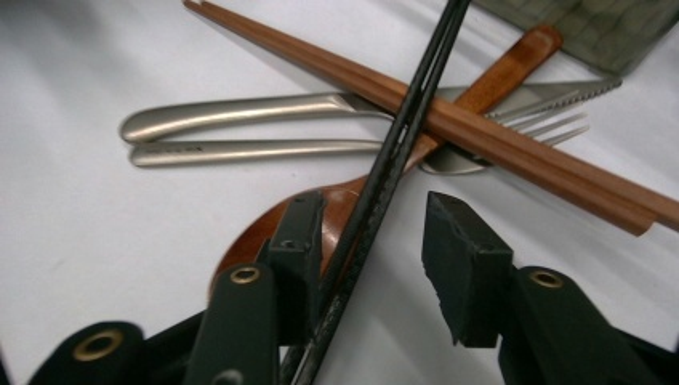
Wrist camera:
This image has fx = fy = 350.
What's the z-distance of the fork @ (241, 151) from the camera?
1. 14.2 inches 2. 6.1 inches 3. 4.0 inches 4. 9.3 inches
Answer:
2. 6.1 inches
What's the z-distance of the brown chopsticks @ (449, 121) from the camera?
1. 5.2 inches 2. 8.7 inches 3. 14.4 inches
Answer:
1. 5.2 inches
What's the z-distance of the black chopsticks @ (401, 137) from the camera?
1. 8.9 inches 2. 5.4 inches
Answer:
2. 5.4 inches
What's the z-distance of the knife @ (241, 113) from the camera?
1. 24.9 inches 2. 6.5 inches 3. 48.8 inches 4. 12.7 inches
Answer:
2. 6.5 inches
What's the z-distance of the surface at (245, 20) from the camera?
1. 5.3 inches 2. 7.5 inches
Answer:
2. 7.5 inches
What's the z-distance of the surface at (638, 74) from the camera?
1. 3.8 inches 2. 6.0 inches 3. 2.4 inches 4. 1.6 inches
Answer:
2. 6.0 inches
